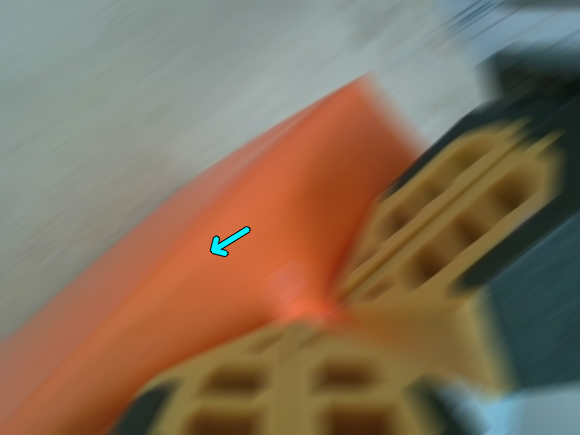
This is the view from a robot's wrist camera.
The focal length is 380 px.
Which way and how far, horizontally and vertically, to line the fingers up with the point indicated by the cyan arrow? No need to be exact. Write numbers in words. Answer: Left: two centimetres and up: two centimetres
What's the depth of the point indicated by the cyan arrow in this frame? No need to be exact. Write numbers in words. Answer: Nine centimetres
